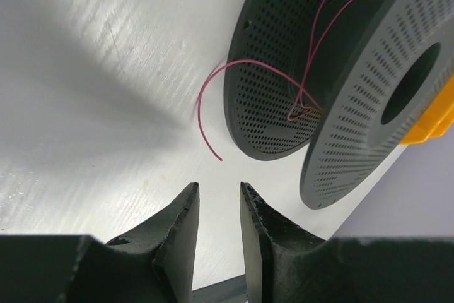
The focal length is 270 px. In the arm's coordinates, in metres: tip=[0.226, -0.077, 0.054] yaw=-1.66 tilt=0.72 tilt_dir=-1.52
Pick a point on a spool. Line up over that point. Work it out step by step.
Spool: at (398, 42)
Spot straight below the gripper: (183, 152)
Error right in the picture ≈ 0.068 m
Error up in the picture ≈ 0.071 m
Picture right, in the arm's axes = (cos(yaw), sin(yaw)) = (cos(-1.66), sin(-1.66)) = (-0.089, -0.996)
Picture up, in the arm's axes = (-sin(yaw), cos(yaw)) = (0.996, -0.089)
Move = error right × picture right + error up × picture up = 0.068 × (-0.089, -0.996) + 0.071 × (0.996, -0.089) = (0.065, -0.074) m
Target = tip + move = (0.226, -0.077) + (0.065, -0.074) = (0.291, -0.151) m
Length of the move = √(0.065² + (-0.074)²) = 0.098 m
Lined up to begin with (within 0.02 m)? 0.098 ≥ 0.02, so no
